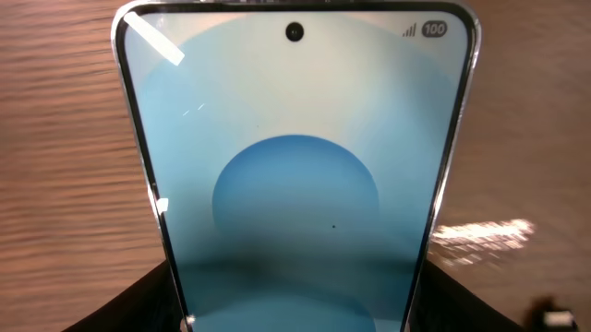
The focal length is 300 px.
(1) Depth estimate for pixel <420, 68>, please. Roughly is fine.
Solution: 7 centimeters
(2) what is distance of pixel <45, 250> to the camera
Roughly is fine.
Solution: 9 centimeters
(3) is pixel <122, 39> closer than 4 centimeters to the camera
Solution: no
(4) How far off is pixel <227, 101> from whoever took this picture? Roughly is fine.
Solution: 7 centimeters
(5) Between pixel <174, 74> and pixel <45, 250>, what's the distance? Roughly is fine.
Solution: 8 centimeters
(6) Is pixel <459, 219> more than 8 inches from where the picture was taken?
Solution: no
